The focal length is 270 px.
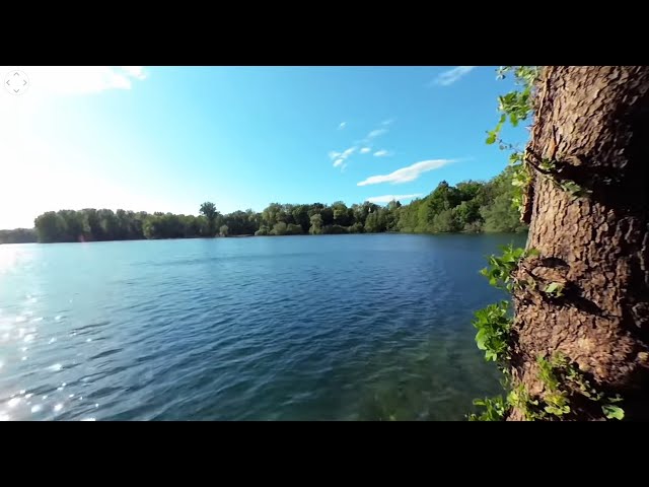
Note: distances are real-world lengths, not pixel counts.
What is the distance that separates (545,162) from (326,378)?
239 inches

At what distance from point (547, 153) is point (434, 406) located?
5071 millimetres

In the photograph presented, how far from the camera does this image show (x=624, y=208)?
1579 mm

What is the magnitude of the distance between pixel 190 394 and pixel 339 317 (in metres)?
5.84

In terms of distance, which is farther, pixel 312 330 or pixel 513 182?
pixel 312 330

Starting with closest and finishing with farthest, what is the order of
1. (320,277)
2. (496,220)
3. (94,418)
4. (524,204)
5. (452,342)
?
(524,204) < (94,418) < (452,342) < (320,277) < (496,220)

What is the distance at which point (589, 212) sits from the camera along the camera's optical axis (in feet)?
5.51

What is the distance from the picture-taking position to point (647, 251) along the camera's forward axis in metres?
1.56

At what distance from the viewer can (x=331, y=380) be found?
624cm

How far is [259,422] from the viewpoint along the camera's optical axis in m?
1.36

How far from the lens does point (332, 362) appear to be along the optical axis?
7082mm

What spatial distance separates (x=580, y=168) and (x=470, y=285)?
1478 centimetres

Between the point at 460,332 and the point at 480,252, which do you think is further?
the point at 480,252

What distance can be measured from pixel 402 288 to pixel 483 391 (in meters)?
9.23

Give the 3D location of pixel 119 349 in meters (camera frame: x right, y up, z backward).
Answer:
(-6.58, -3.39, -8.60)

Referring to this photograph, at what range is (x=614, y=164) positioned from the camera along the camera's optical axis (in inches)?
62.0

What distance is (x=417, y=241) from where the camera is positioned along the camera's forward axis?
49.2m

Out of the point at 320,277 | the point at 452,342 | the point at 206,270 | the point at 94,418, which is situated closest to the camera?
the point at 94,418

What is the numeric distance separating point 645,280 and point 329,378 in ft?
19.3

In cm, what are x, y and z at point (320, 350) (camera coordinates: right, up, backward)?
(-10, -312, -783)

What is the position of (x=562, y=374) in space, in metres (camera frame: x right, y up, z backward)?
(1.58, -0.87, -1.79)

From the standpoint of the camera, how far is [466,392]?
5535 mm

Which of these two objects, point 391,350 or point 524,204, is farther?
point 391,350
